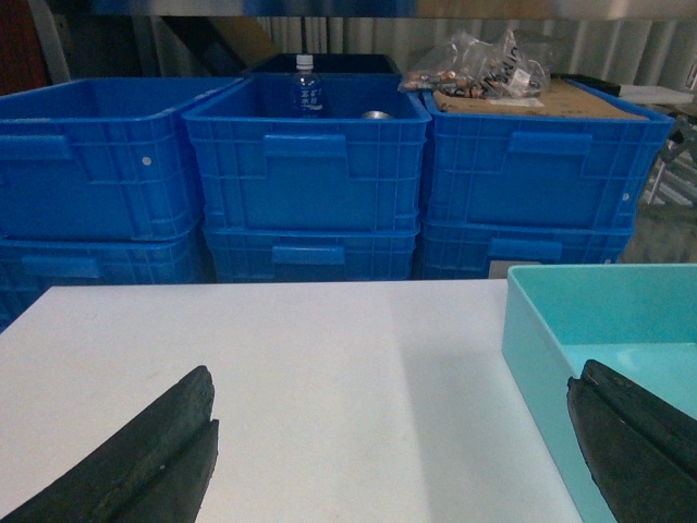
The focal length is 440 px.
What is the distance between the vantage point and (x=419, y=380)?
1.438ft

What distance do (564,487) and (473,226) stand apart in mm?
387

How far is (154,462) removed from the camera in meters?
0.075

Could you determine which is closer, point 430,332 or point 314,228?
point 430,332

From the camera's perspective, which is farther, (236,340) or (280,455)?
(236,340)

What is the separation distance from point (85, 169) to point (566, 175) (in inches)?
24.53

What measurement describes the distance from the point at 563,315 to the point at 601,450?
0.402m

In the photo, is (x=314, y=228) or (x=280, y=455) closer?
(x=280, y=455)

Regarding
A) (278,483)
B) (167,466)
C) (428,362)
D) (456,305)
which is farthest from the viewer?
(456,305)

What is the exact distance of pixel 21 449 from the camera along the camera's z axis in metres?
0.370

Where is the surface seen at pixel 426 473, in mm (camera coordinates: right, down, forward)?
(53, 159, 349)

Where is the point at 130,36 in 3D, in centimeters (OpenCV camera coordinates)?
(-54.8, -56.8, 104.9)

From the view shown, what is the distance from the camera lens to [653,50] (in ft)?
6.181

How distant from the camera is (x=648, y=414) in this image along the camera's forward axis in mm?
81

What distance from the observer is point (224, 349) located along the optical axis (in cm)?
48.1

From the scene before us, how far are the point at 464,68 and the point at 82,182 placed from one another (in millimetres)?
605

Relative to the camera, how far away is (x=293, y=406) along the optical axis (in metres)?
0.408

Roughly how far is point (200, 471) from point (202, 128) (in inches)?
20.81

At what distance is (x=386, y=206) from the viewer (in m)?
0.600

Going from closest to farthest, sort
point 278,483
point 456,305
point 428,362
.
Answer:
point 278,483 < point 428,362 < point 456,305

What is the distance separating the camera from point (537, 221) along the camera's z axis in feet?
2.111

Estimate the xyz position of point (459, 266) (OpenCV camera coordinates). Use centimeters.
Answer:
(15.4, -1.0, 68.2)

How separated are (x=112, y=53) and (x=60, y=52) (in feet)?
0.583
